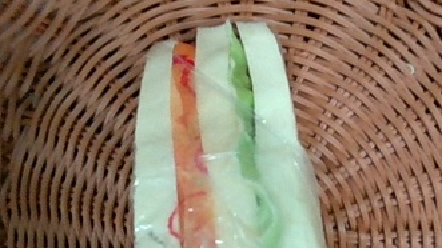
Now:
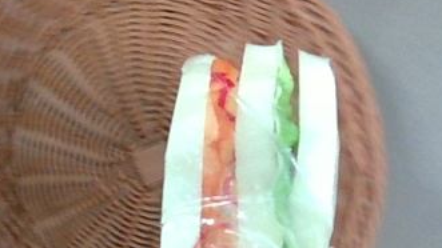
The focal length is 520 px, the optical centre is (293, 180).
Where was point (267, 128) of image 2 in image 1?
moved
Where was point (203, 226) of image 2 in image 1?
moved
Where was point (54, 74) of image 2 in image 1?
[102, 60]
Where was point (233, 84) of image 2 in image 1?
moved
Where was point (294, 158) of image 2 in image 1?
moved
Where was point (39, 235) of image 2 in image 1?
out of view
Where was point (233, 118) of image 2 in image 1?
moved
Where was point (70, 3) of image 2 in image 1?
out of view
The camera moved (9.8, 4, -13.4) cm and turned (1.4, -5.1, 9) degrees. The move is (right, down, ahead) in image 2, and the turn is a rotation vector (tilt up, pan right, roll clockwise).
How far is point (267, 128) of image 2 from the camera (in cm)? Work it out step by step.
Match in image 1: it moved, so can't triangulate
Estimated depth ≈ 14.7 cm
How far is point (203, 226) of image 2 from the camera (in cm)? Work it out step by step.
Match in image 1: it moved, so can't triangulate
Estimated depth ≈ 12.9 cm
